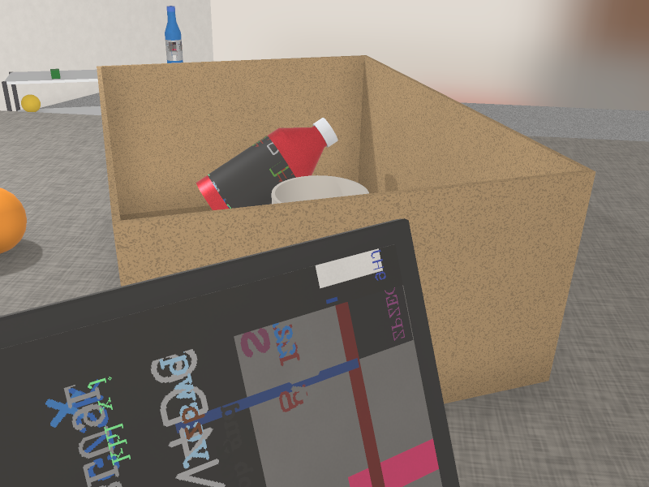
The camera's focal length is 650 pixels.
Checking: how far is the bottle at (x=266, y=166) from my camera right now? 67.1 centimeters
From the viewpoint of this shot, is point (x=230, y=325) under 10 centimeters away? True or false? False
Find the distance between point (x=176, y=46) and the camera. 242.0 centimeters
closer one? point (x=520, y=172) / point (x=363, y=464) Point (x=363, y=464)
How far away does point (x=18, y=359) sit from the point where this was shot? 19.3 centimeters
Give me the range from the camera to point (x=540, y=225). 42.5 centimeters
